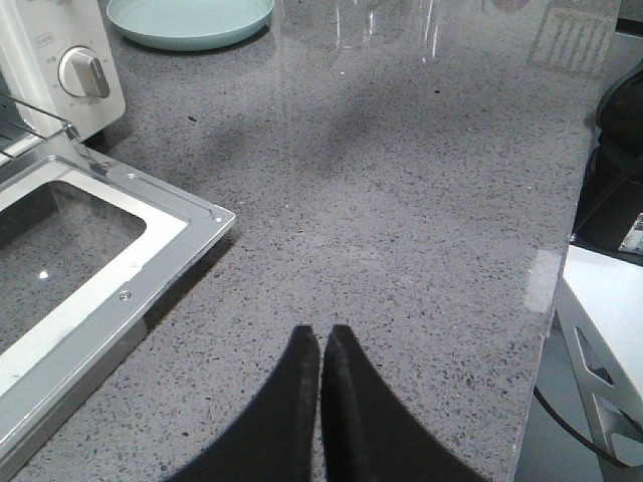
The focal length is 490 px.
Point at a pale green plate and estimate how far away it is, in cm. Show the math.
Location: (179, 25)
Opposite edges: (115, 25), (263, 25)
Size in pixels = 263 - 115 = 148 px
Real size ≈ 16.6 cm
Distance from the camera = focal length · real size / size in pixels = 490 · 16.6 / 148 = 55.0 cm
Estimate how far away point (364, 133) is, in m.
0.452
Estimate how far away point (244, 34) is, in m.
0.575
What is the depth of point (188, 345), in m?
0.290
